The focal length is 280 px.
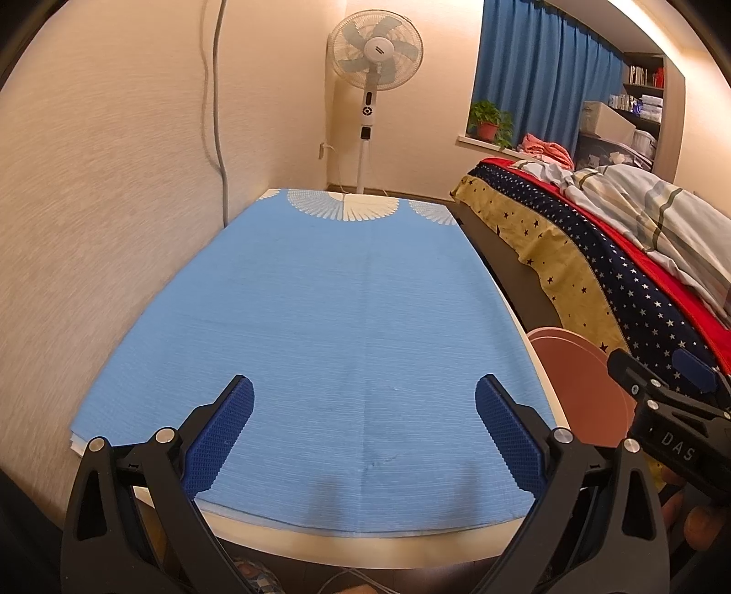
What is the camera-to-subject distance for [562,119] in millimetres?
1634

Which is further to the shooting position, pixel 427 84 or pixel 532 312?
pixel 427 84

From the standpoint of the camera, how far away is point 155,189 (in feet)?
0.83

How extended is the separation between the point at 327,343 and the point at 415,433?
0.13 meters

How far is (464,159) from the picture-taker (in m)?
1.48

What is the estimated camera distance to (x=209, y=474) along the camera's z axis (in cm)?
6.6

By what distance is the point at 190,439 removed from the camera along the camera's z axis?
0.06 metres

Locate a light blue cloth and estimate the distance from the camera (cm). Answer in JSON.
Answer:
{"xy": [329, 297], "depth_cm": 34.3}

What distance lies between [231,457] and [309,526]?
7.8 centimetres

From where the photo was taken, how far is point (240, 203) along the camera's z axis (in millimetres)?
512

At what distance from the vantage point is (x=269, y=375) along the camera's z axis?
9.47 inches

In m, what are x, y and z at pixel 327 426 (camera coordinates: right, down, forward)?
(-0.031, 0.102, 0.208)

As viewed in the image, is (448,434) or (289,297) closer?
(448,434)

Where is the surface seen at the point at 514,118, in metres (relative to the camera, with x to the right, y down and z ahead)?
(1.216, -1.480, 1.722)

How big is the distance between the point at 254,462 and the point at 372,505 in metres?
0.09

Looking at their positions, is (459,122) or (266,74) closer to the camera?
(266,74)

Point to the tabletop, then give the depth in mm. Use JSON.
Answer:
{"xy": [320, 537], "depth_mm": 134}

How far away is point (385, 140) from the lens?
1425 millimetres

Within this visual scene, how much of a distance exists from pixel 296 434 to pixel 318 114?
1244 mm
